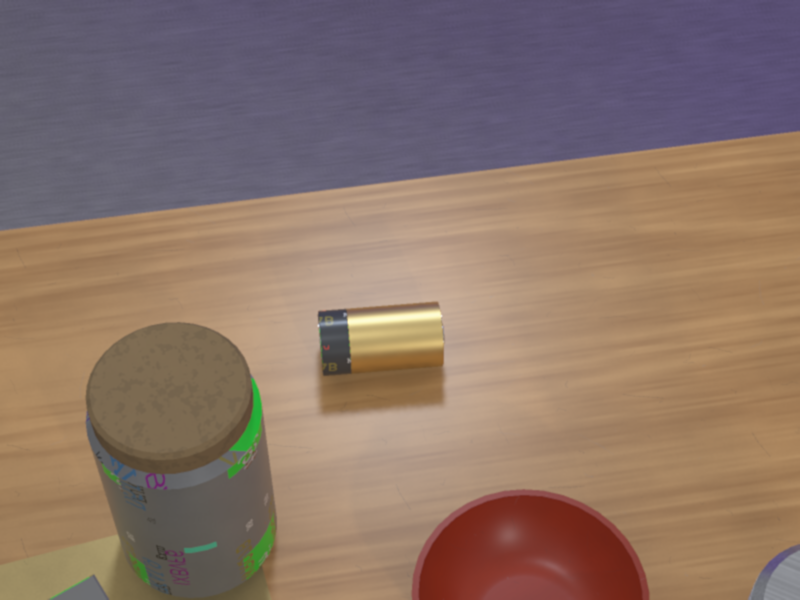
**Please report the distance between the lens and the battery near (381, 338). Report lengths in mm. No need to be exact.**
about 734mm

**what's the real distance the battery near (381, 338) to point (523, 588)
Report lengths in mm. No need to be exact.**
about 141mm

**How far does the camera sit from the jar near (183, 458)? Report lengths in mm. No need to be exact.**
about 586mm

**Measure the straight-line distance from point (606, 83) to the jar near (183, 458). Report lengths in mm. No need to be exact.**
about 1633mm

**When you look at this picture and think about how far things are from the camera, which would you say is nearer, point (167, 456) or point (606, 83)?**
point (167, 456)

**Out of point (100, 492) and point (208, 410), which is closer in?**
point (208, 410)

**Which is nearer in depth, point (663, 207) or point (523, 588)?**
point (523, 588)

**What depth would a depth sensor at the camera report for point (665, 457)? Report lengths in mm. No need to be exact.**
about 728mm

